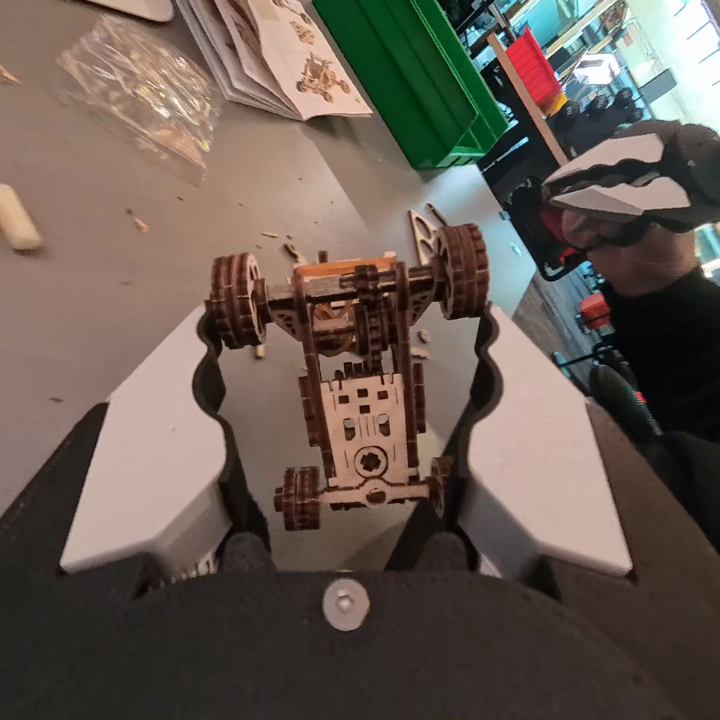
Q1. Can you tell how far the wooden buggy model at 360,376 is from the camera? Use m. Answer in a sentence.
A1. The camera is 0.143 m from the wooden buggy model at 360,376.

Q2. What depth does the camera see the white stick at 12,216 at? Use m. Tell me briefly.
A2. Roughly 0.146 m from the viewpoint.

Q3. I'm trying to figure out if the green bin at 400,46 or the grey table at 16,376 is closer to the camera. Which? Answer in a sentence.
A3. The grey table is nearer the lens.

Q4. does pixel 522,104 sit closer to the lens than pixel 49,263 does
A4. no

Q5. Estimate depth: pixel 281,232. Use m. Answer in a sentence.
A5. Its depth is about 0.272 m.

